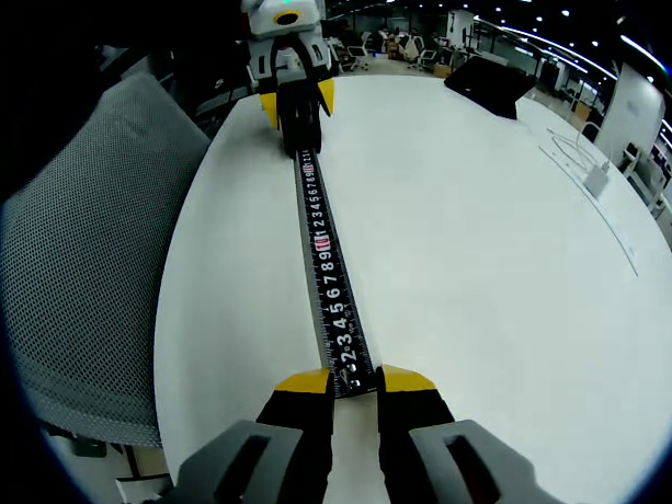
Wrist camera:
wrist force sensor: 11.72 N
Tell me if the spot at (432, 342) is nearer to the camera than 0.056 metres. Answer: No.
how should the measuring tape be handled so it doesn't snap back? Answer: keep a firm grip on the end and let it wind back in slowly.
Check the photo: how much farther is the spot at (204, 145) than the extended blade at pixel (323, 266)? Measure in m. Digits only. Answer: 0.173
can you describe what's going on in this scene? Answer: a gripper with black and yellow fingers is holding the end of a black tape measure stretched across a white table, and another similar gripper is at the far end. a grey mesh chair is on the left, and an office with more chairs and ceiling lights is in the background.
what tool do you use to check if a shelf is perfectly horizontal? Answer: a spirit level
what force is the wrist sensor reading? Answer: 11.72 N
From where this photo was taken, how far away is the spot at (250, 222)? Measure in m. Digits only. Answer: 0.203
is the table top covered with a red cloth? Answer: no, the table top is bare and white.
